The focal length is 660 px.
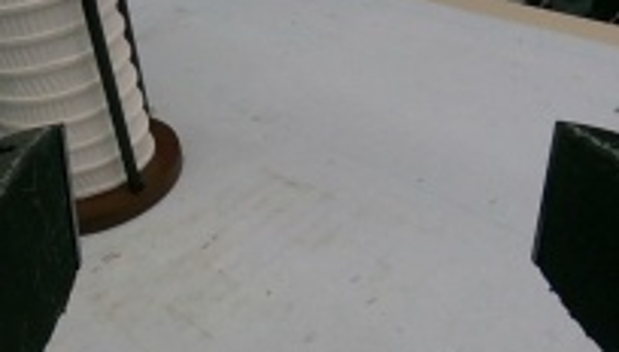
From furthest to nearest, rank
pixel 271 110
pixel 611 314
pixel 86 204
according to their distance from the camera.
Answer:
1. pixel 271 110
2. pixel 86 204
3. pixel 611 314

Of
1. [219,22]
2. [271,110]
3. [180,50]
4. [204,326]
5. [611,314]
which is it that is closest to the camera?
[611,314]

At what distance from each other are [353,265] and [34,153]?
8.66 inches

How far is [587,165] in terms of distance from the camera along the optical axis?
9.9 cm

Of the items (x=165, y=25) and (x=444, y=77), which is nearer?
(x=444, y=77)

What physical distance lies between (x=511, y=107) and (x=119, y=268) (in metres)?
0.244

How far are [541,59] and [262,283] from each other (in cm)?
26.5

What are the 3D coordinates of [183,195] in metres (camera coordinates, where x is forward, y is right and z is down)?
(0.349, -0.068, 0.011)

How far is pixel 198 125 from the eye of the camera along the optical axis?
0.409m

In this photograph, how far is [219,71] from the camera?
1.549 ft

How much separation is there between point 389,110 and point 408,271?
0.466ft

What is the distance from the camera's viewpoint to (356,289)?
11.19 inches

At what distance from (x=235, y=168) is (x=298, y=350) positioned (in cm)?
13.6

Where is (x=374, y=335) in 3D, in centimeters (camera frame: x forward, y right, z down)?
(26.3, 2.5, 6.3)

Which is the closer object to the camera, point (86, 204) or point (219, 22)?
point (86, 204)

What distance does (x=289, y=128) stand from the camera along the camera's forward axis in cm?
39.9

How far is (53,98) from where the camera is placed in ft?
0.982

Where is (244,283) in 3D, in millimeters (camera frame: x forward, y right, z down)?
(291, -29, 48)

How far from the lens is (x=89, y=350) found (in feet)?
0.866

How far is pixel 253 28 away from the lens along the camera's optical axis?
53.0 cm

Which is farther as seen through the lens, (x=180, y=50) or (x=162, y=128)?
(x=180, y=50)

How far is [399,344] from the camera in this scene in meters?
0.258

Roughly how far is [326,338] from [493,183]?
0.428 feet
